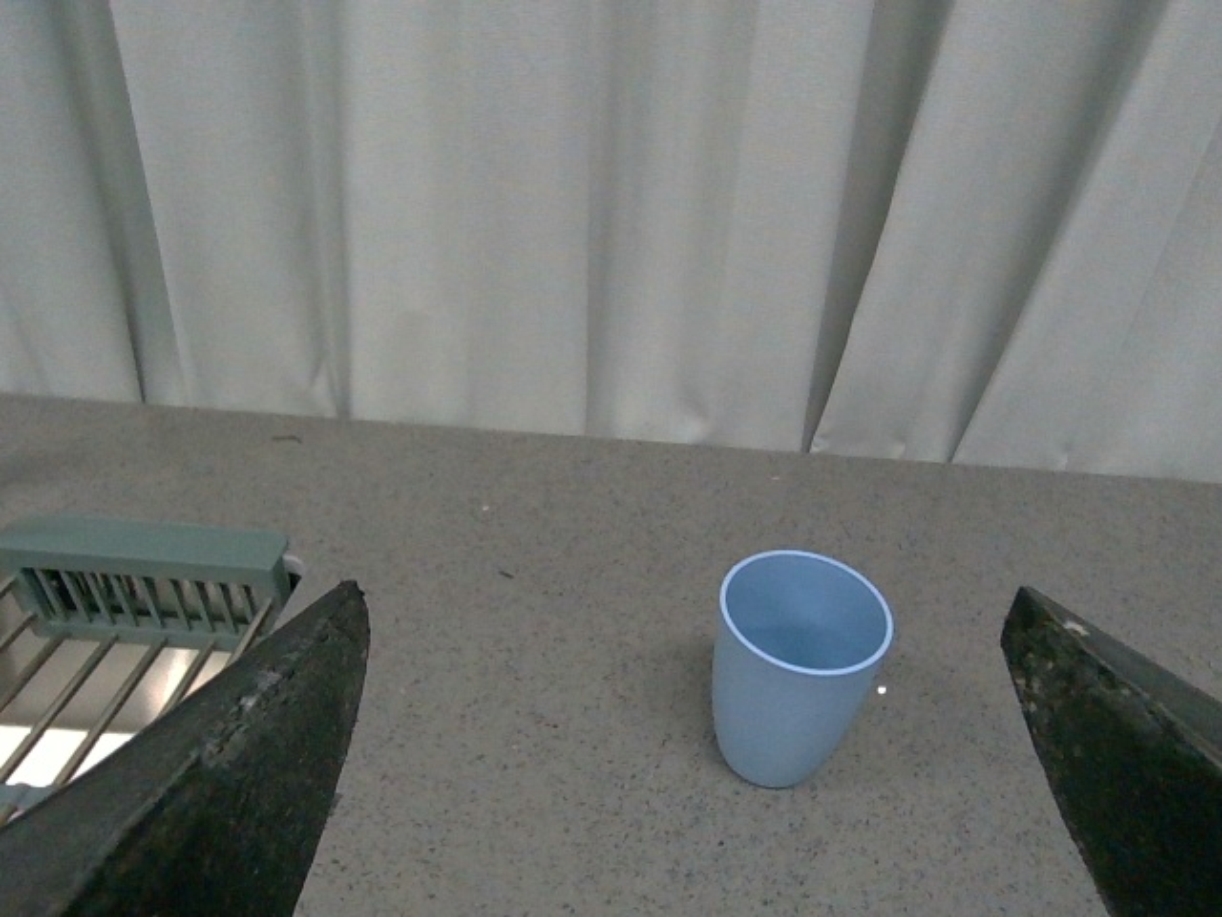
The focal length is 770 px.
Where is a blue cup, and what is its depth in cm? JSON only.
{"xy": [804, 639], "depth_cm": 40.0}
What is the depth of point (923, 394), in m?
0.64
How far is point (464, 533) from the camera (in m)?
0.55
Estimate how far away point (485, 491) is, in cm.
58.9
